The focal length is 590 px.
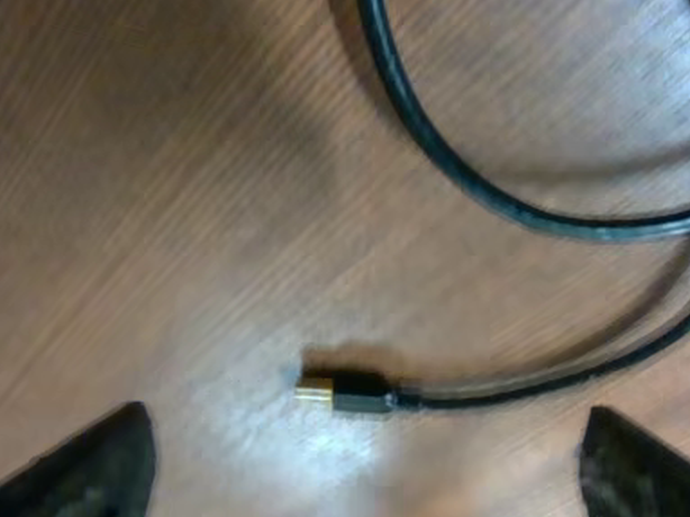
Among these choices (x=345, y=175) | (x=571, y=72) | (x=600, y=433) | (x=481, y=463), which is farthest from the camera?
(x=481, y=463)

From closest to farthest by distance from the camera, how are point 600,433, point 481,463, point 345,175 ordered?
point 600,433, point 345,175, point 481,463

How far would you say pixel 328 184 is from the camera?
15.2 centimetres

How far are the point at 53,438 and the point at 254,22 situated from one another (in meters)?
0.179

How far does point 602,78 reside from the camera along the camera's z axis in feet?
0.421

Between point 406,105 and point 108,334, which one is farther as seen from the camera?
point 108,334

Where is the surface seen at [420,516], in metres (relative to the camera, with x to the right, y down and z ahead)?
(0.030, 0.102, 0.235)

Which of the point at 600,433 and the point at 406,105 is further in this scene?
the point at 406,105

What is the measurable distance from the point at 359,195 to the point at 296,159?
0.062 ft

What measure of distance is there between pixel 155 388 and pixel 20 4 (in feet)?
0.412

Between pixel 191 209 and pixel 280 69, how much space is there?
0.048m

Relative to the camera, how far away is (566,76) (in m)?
0.129

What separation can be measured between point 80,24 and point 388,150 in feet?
0.254

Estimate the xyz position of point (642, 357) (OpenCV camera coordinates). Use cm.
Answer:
(8.9, 2.9, 17.1)

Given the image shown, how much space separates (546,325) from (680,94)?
0.241ft

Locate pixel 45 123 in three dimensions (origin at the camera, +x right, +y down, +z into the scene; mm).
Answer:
(-76, -35, 150)

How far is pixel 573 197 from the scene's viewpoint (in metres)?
0.147

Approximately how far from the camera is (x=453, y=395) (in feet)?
0.633

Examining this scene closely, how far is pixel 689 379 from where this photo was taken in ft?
0.588

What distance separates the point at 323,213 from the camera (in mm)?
157

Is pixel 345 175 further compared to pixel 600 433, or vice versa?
pixel 345 175

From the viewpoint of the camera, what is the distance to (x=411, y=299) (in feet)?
0.562

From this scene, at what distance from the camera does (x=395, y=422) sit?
20.4 cm
